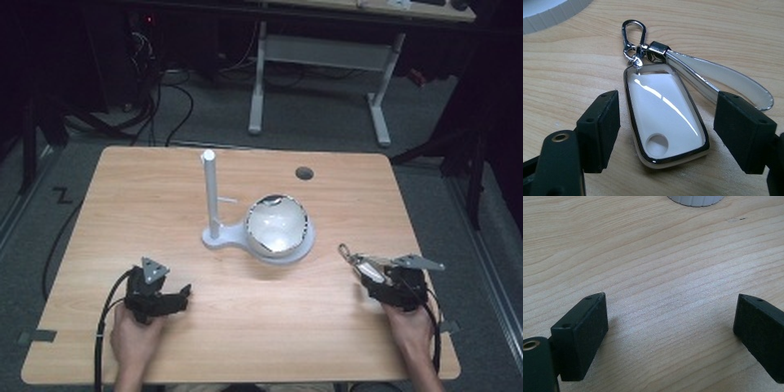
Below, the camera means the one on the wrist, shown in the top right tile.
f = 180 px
Would point (x=609, y=89) be more than 0.07 m from the camera in this shot? Write 1 for yes and 0 for no. Answer: 1
Could you check which is nearer to the camera, point (x=657, y=123) or point (x=589, y=33)? Answer: Pretty sure it's point (x=657, y=123).
Based on this photo, what's the distance between the key fob at pixel (x=664, y=118) and point (x=609, y=89) (metres)? Answer: My estimate is 0.052 m.
Which of point (x=769, y=17) and point (x=674, y=96) is at the greater distance from the camera? Answer: Point (x=769, y=17) sits farther back.
What's the depth to the key fob at pixel (x=664, y=118) (metres)? Answer: About 0.104 m.
Between point (x=589, y=33) and point (x=657, y=123), what's the distance (metres)? Answer: Approximately 0.112 m.
